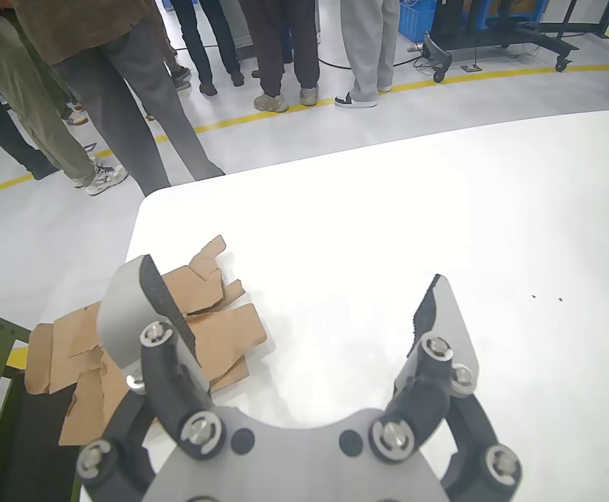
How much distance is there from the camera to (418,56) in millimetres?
2045

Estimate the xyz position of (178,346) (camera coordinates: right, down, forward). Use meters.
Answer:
(-0.041, 0.031, 0.078)

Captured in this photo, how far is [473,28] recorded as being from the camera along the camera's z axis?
1.823 m

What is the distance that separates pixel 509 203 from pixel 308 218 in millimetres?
237

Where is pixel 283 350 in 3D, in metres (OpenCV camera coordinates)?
(-0.019, 0.090, 0.224)

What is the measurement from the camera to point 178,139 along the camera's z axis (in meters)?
1.073

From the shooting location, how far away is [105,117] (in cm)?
93.4

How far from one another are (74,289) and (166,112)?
0.885 m

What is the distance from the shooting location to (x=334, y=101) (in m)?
1.723

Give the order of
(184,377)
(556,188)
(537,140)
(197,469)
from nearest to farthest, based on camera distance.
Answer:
(197,469), (184,377), (556,188), (537,140)

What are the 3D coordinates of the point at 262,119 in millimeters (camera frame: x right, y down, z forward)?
(-285, -893, 1735)

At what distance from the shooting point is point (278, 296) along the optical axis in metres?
0.255

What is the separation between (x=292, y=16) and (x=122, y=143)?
3.784 feet

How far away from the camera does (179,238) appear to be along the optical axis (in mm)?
312

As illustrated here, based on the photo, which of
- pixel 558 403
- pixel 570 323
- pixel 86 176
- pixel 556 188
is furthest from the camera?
pixel 86 176

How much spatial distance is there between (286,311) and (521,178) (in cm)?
33.6

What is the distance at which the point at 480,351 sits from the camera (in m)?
0.209

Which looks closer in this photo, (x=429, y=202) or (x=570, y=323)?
(x=570, y=323)

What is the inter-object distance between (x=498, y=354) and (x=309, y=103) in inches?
74.98

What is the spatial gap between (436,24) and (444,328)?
2.485 meters

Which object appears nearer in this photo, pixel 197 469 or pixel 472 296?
pixel 197 469

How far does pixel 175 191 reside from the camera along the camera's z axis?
1.196 ft

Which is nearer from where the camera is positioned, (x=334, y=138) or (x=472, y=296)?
(x=472, y=296)
